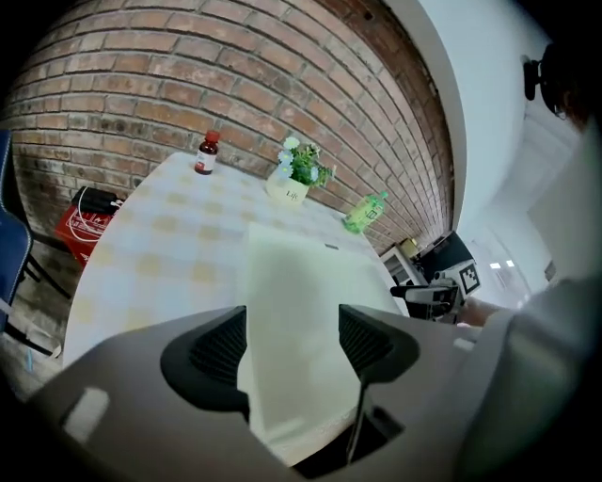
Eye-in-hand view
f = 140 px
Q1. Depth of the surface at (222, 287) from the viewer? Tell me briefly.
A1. It's 0.171 m away.

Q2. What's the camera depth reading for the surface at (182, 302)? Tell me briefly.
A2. Estimated at 0.130 m.

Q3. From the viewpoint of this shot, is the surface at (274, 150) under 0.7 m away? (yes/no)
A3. Yes

